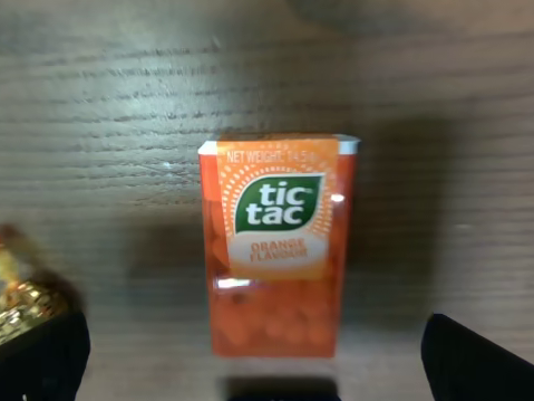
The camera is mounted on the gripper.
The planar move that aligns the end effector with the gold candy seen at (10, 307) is 3 inches to the left and 0 inches up.
